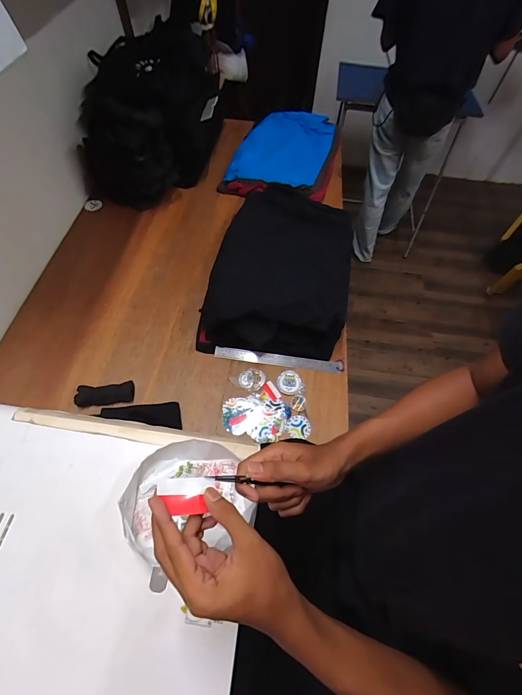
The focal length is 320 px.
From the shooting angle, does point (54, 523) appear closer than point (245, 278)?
Yes

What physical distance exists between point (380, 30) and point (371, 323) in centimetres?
131.9

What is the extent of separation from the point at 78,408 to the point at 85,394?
0.035 metres

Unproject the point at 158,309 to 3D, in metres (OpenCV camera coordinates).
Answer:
(-0.289, -0.107, 0.893)

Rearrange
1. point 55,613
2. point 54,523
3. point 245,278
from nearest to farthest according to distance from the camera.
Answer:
point 55,613 → point 54,523 → point 245,278

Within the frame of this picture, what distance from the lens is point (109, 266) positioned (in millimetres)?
944

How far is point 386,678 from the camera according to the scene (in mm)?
284

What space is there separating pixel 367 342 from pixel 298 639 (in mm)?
1655

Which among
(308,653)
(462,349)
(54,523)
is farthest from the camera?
(462,349)

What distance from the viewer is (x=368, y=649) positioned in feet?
0.974

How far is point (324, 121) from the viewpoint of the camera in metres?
1.325

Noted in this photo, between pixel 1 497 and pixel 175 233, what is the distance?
812 millimetres

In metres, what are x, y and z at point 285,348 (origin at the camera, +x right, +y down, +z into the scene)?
(0.062, 0.002, 0.807)

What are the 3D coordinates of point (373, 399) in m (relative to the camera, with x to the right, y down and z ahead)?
(0.576, 0.268, 1.625)

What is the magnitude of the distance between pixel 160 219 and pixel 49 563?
37.29 inches

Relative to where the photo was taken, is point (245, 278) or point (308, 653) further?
point (245, 278)

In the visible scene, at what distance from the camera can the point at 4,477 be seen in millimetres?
507

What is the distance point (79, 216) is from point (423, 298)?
1905 millimetres

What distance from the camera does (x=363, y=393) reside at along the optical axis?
1638 millimetres

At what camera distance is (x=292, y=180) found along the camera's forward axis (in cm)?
148.7

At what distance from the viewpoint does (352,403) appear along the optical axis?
161.8 cm

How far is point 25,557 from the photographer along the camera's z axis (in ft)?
1.514

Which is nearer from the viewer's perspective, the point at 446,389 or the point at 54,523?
the point at 446,389
